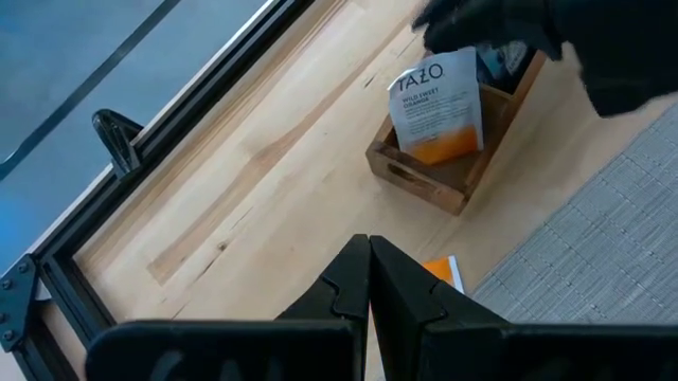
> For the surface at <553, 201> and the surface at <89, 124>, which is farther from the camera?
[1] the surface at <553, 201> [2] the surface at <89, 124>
2
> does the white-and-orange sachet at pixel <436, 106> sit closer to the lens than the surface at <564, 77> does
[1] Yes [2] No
1
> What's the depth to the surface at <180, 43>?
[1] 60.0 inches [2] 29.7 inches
1
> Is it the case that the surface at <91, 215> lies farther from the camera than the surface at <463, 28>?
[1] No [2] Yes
2
